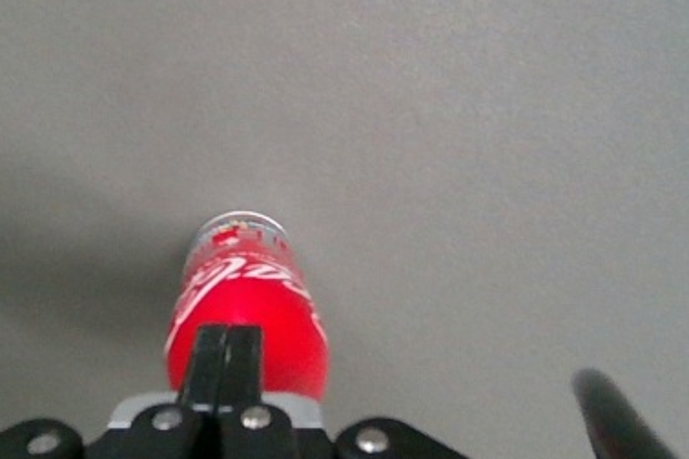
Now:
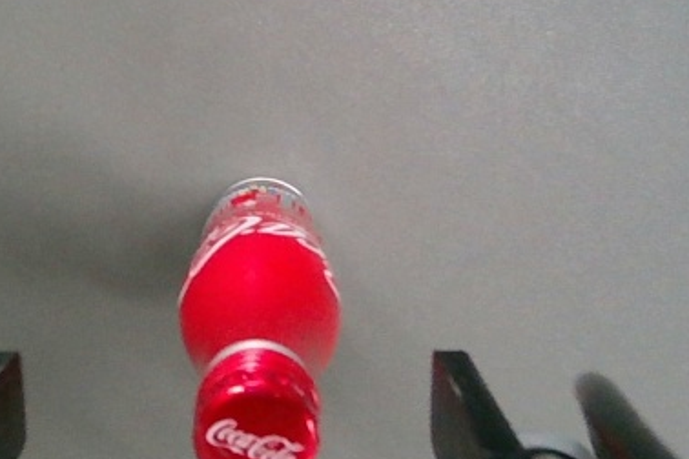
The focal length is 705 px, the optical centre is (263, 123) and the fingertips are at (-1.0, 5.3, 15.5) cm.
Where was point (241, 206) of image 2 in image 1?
[223, 245]
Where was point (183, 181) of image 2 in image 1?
[161, 215]
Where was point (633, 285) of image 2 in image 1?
[605, 306]
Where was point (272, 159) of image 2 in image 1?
[251, 191]
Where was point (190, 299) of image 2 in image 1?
[176, 349]
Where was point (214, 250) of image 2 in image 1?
[200, 296]
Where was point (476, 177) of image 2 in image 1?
[452, 205]
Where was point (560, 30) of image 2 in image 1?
[530, 59]
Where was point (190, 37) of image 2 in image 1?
[168, 71]
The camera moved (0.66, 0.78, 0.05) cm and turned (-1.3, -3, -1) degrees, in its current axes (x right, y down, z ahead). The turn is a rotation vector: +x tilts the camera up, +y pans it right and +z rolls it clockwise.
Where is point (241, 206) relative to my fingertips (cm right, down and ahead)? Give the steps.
Match in image 1: (223, 245)
Lens distortion: small
Without the rotation = (223, 245) rotated by (1.3, 3, 1) degrees = (258, 228)
Disparity in y = 228 - 206 = 22 px
Pixels from centre = 228 - 123 = 105 px
Depth = (focal length * move down - pixels from centre * move ahead) / disparity = (705 * 0.78 - 105 * 0.05) / 22 = (549.9 - 5.25) / 22 = 544.65 / 22 = 24.8 cm
Right of the camera = (x - centre x) * depth / focal length = (241 - 263) * 24.8 / 705 = -0.8 cm
Down from the camera = (y - centre y) * depth / focal length = (206 - 123) * 24.8 / 705 = 2.9 cm
From the fingertips = (right, down, depth) - fingertips = (-0.8, 2.9, 24.8) - (-1.0, 5.3, 15.5) = (0.2, -2.4, 9.3) cm
Between the fingers? no
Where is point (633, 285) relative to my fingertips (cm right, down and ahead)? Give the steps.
Match in image 1: (605, 306)
Lens distortion: small, but the point shifts too little to triangulate reliably
Depth ≈ 33.2 cm
Right of the camera ≈ 17.6 cm
Down from the camera ≈ 7.7 cm
From the fingertips = (right, down, depth) - fingertips = (17.6, 7.7, 33.2) - (-1.0, 5.3, 15.5) = (18.6, 2.4, 17.7) cm
Between the fingers? no
